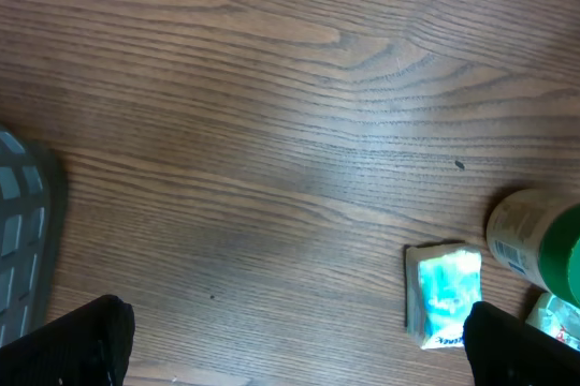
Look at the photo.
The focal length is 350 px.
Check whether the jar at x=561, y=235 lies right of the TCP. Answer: yes
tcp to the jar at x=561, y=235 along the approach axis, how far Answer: About 9.9 centimeters.
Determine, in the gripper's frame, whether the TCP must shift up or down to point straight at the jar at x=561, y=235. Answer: Down.
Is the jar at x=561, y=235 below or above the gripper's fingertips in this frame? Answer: Above.
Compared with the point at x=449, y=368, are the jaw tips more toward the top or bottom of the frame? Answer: Top.
